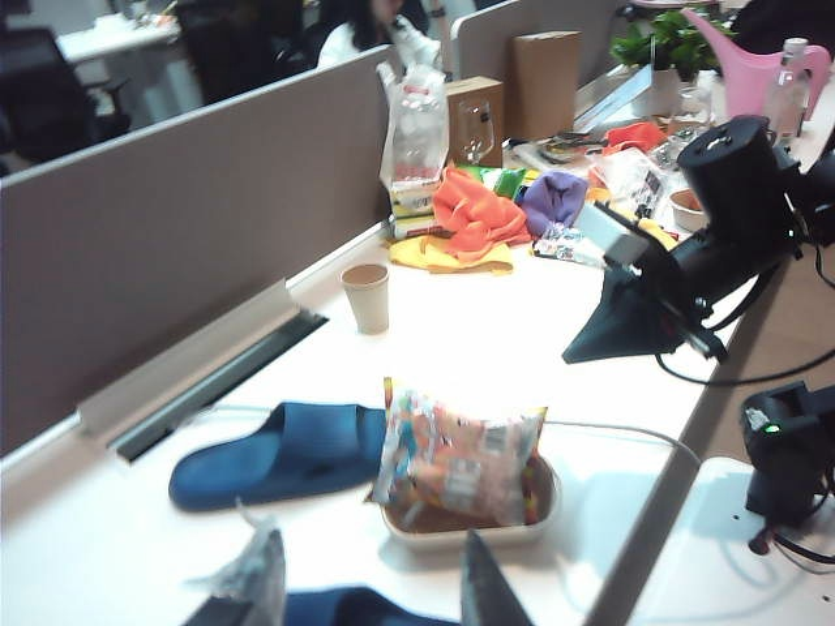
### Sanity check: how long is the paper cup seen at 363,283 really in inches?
It measures roughly 4.3 inches.

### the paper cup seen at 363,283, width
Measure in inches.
Close to 2.3 inches.

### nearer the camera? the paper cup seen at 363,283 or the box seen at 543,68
The paper cup.

